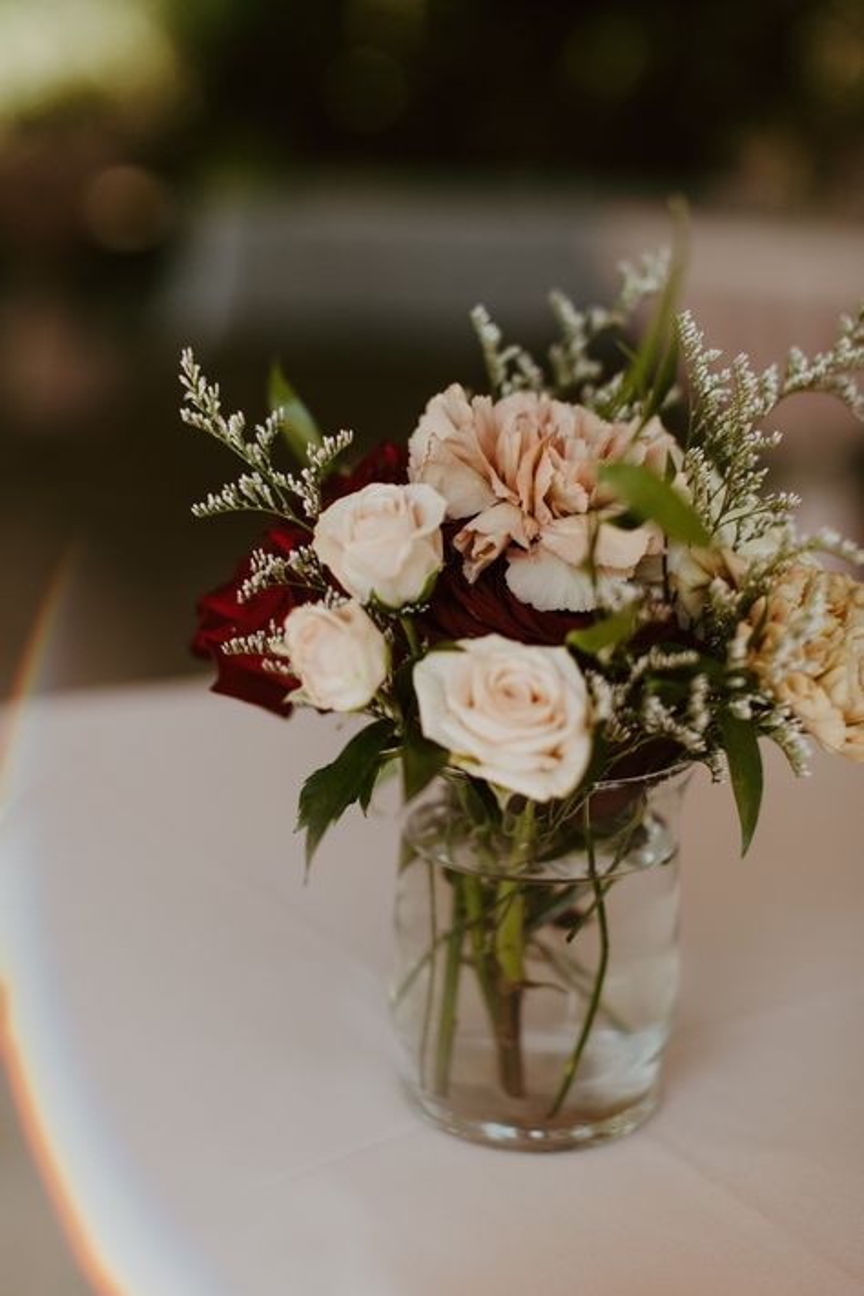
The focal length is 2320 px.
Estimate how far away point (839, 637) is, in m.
0.642
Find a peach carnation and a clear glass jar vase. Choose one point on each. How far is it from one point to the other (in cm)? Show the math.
Peach carnation: at (536, 491), depth ≈ 63.8 cm
Clear glass jar vase: at (538, 959), depth ≈ 71.0 cm
Offset in the image plane ≈ 13.9 cm
Depth offset = 71.0 - 63.8 = 7.2 cm
Straight-line distance = √(offset in the image plane² + depth offset²) = √(13.9² + 7.2²) = 15.7 cm
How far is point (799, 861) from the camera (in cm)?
90.8
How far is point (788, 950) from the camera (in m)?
0.835
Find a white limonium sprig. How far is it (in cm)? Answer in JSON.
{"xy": [256, 456], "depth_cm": 65.3}
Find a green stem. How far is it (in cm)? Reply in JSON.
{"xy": [596, 976], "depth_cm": 70.1}
